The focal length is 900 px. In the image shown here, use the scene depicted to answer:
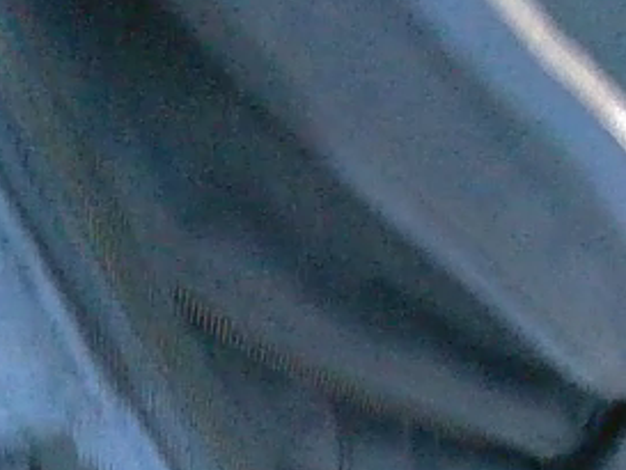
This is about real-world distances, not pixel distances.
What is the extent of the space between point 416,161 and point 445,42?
2.3 cm

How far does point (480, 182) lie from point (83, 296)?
9.6 cm

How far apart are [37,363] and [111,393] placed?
11mm

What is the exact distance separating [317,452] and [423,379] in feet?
0.10

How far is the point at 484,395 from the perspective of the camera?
8.50 inches

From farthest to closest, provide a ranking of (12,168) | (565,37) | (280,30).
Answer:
(565,37) → (280,30) → (12,168)

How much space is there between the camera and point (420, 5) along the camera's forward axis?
16.6 cm

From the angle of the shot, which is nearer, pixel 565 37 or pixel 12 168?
pixel 12 168

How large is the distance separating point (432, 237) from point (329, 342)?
0.097 feet

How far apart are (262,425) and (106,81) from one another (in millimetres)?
72

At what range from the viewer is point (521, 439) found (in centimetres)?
23.0

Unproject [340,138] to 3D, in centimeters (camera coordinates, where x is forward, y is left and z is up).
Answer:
(16.3, -0.5, 1.7)

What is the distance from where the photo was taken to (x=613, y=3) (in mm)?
211

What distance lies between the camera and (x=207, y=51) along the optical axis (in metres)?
0.15

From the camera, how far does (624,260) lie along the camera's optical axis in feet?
0.75

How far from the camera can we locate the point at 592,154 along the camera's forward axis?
20.7 centimetres

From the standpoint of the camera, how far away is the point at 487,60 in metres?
0.18

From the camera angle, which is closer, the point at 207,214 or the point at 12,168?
the point at 12,168

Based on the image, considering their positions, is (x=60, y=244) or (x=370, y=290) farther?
(x=370, y=290)

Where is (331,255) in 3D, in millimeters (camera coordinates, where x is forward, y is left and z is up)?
(175, -3, -4)

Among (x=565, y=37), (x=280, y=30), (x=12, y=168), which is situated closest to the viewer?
(x=12, y=168)

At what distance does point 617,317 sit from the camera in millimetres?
234

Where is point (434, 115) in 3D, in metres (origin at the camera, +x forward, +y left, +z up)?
(0.175, -0.023, 0.023)
